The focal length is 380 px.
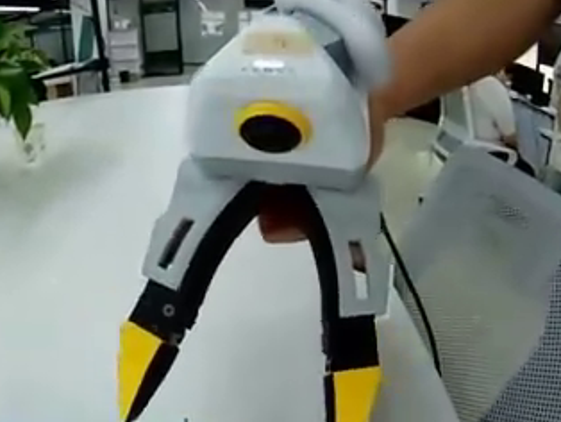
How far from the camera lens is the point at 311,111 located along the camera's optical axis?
128 mm

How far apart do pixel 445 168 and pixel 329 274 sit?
277 millimetres

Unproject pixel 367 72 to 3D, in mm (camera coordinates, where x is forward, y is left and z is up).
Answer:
(142, -37, 55)

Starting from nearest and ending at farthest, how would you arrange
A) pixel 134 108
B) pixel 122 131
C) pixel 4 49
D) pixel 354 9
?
1. pixel 354 9
2. pixel 4 49
3. pixel 122 131
4. pixel 134 108

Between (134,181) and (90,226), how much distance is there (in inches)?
5.93

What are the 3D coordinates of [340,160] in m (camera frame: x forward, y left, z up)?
(0.150, -0.024, 0.020)

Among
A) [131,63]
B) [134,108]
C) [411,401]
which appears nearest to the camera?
[411,401]

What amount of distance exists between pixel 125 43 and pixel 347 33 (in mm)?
6589

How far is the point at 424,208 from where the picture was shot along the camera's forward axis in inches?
15.52

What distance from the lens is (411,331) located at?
31.5 centimetres

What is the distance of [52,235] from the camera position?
16.24 inches

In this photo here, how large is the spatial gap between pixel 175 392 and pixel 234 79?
213mm

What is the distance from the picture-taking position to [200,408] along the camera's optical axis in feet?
0.742

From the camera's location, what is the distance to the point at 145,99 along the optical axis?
130.5 cm

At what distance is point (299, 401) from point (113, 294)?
20.0 cm

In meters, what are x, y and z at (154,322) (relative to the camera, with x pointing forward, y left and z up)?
(0.159, 0.056, -0.051)

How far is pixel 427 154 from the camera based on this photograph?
3872mm

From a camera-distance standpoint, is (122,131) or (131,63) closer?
(122,131)

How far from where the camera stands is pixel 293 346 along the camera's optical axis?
291 millimetres

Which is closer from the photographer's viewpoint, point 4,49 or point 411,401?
point 411,401

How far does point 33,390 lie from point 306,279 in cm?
26.9

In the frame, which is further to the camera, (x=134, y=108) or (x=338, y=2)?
(x=134, y=108)

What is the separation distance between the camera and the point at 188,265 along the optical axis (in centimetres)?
16.8
